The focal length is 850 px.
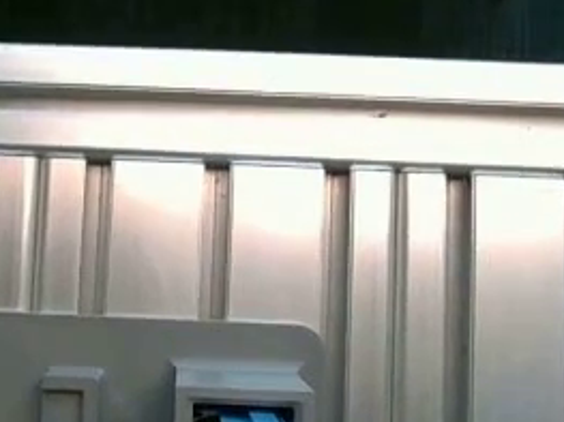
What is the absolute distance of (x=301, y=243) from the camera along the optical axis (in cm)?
28.1

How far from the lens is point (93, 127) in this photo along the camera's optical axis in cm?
27.1

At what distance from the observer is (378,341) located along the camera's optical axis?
0.285m

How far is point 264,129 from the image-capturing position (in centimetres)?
28.0

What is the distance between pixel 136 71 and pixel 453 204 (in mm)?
113

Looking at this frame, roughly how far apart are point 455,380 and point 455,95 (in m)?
0.093

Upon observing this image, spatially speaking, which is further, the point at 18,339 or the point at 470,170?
the point at 470,170

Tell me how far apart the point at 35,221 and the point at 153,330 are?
5.2cm

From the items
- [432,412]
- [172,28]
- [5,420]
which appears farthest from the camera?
[172,28]

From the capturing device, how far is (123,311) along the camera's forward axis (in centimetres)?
27.0

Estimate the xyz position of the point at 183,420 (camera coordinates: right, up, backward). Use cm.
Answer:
(-2.9, -6.0, -24.5)

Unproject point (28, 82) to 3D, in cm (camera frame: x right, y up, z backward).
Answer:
(-8.2, 4.2, -26.5)

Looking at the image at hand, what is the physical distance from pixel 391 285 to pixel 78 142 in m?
0.113

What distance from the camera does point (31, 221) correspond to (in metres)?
0.268

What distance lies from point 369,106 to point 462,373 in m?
0.092

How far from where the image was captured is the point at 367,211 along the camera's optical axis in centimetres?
28.5

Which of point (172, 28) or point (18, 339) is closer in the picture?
point (18, 339)

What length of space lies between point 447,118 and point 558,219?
4.9 cm

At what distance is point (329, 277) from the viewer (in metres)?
0.284

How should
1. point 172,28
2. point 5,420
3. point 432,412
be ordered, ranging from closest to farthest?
1. point 5,420
2. point 432,412
3. point 172,28

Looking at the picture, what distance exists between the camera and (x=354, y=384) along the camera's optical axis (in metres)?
0.284

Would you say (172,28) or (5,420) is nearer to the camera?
(5,420)

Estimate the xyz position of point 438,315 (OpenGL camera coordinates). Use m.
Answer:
(0.050, -0.034, -0.287)
